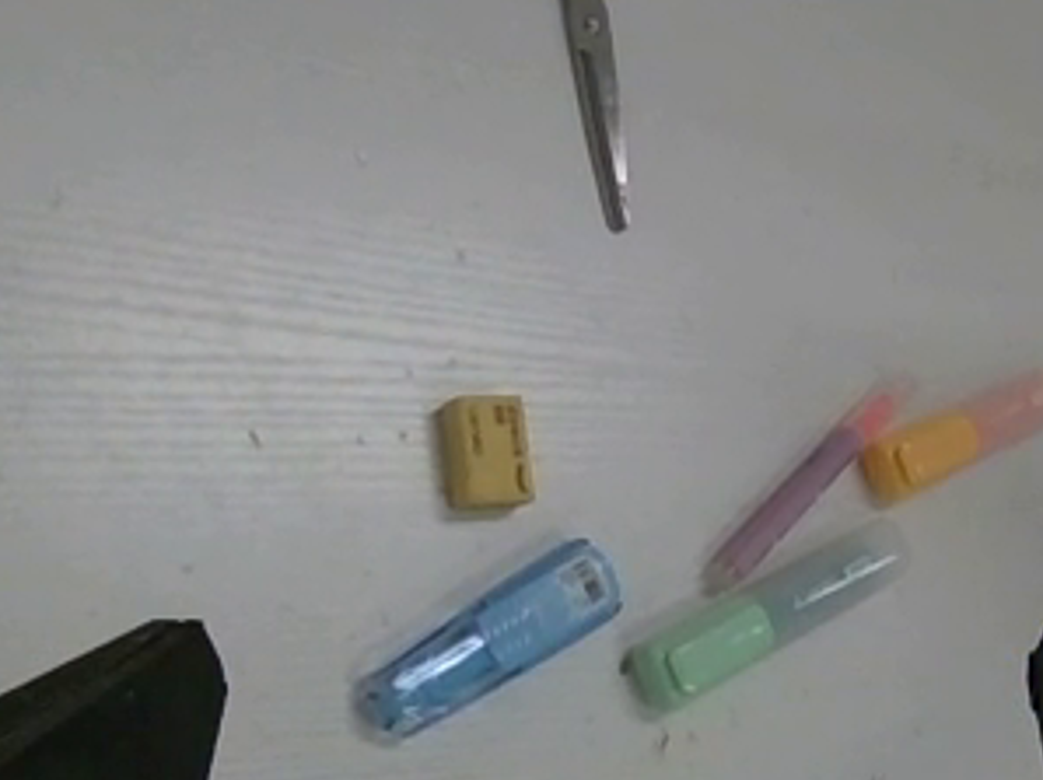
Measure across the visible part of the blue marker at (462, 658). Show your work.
True span ≈ 8.5 cm
Edges: (365, 720), (611, 566)
Span in the image = √((611 - 365)² + (720 - 566)²) = 290 px
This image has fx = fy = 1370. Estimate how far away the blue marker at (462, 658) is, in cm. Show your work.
Depth = focal length × true span / span in the image = 1370 × 8.5 / 290 = 40.2 cm
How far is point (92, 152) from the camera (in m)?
0.361
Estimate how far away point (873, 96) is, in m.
0.535
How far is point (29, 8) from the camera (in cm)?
35.9
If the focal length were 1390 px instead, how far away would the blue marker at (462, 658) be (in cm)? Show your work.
Depth = focal length × true span / span in the image = 1390 × 8.5 / 290 = 40.7 cm
